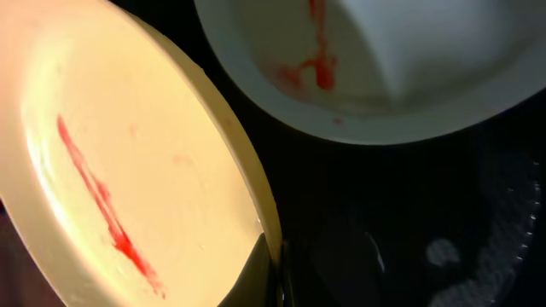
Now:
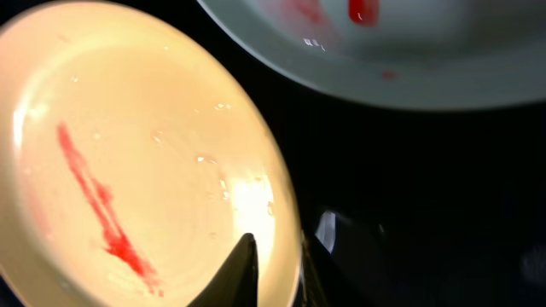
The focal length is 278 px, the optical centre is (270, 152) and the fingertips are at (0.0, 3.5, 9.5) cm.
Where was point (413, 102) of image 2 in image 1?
[354, 139]
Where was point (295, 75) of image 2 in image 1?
[280, 118]
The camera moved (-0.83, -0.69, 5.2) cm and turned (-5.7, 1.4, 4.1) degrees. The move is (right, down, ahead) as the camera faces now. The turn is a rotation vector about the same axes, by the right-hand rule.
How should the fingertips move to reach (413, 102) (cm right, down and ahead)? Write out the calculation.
Same point in image 1: (354, 139)
Lens distortion: small
With the camera's turn undone = (354, 139) rotated by (5.7, -1.4, -4.1) degrees = (345, 105)
Parallax in x = 345 - 413 = -68 px
Pixels from centre = 345 - 270 = 75 px
Depth = (focal length · move right - pixels from centre · move ahead) / parallax = (278 · (-0.83) - 75 · 5.2) / (-68) = (-230.74 - 390) / (-68) = -620.74 / (-68) = 9.1 cm
Right of the camera = (x - centre x) · depth / focal length = (413 - 270) · 9.1 / 278 = 4.7 cm
Down from the camera = (y - centre y) · depth / focal length = (102 - 152) · 9.1 / 278 = -1.6 cm
Offset = (right, down, depth) - fingertips = (4.7, -1.6, 9.1) - (0.0, 3.5, 9.5) = (4.7, -5.1, -0.4) cm
Between the fingers? no
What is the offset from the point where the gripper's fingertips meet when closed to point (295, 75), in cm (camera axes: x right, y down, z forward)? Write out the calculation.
Same point in image 1: (280, 118)
Lens distortion: small
With the camera's turn undone = (280, 118) rotated by (5.7, -1.4, -4.1) degrees = (270, 89)
Parallax in x = 270 - 295 = -25 px
Pixels from centre = 270 - 270 = 0 px
Depth = (focal length · move right - pixels from centre · move ahead) / parallax = (278 · (-0.83) - 0 · 5.2) / (-25) = (-230.74 - 0) / (-25) = -230.74 / (-25) = 9.2 cm
Right of the camera = (x - centre x) · depth / focal length = (295 - 270) · 9.2 / 278 = 0.8 cm
Down from the camera = (y - centre y) · depth / focal length = (75 - 152) · 9.2 / 278 = -2.5 cm
Offset = (right, down, depth) - fingertips = (0.8, -2.5, 9.2) - (0.0, 3.5, 9.5) = (0.8, -6.0, -0.3) cm
Between the fingers? no
